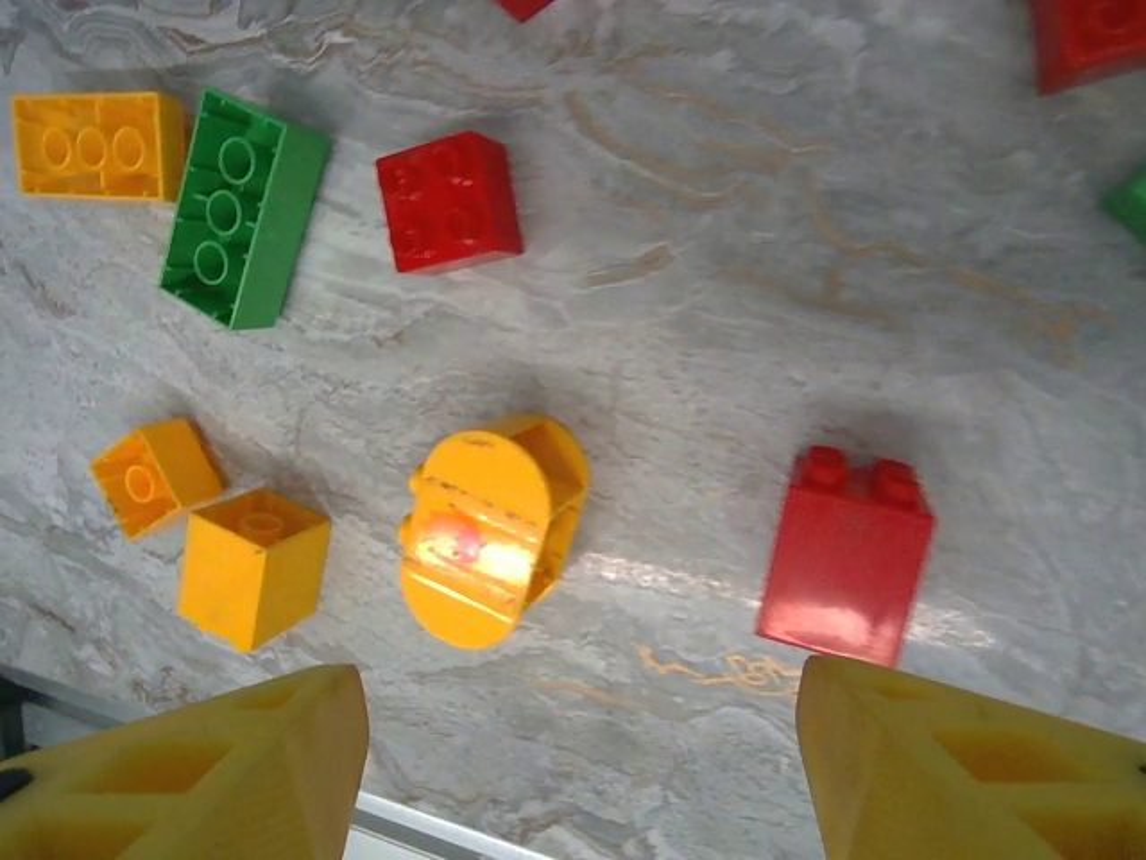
The true width of the red square at (450, 199) is 36 millimetres.
